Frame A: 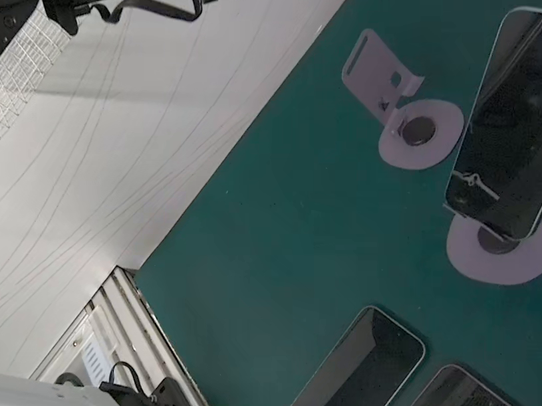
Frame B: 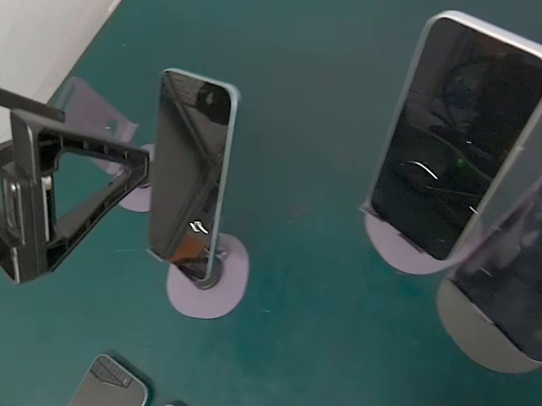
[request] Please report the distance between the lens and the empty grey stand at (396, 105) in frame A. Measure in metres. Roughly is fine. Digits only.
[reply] 0.51
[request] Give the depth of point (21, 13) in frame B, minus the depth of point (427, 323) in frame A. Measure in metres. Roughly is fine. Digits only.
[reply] 0.13
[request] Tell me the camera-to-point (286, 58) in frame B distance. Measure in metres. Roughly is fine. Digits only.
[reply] 0.54
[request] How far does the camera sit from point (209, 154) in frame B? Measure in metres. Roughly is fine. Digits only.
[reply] 0.32
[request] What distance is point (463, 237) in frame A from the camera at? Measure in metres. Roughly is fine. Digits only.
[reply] 0.47
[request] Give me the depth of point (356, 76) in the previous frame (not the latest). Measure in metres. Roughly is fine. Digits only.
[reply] 0.47
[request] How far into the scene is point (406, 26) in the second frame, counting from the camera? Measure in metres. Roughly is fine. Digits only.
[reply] 0.51
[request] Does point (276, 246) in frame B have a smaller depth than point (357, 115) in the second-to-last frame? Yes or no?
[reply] yes
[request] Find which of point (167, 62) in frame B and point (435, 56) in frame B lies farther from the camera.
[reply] point (167, 62) in frame B
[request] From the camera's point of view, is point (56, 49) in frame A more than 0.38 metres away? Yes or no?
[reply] yes
